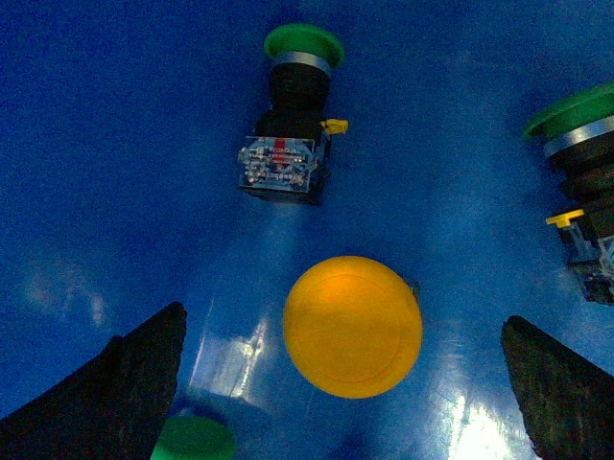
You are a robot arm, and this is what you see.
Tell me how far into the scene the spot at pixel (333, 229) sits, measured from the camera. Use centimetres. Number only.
18.0
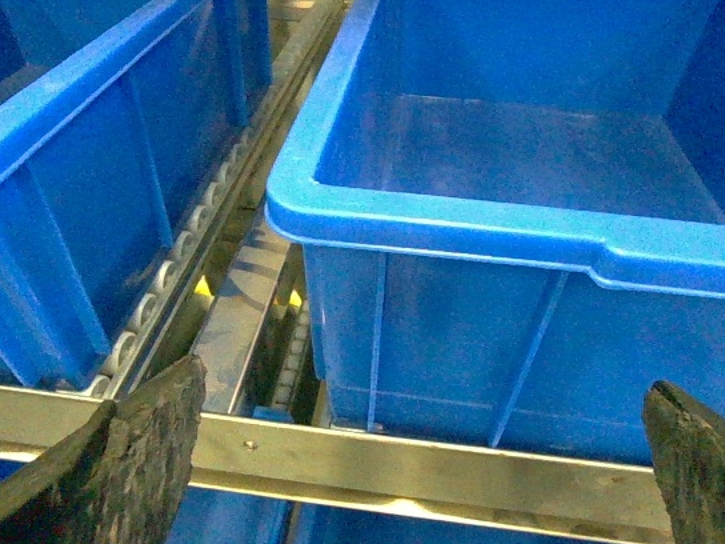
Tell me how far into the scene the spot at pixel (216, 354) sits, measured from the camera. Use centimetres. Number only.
33.3
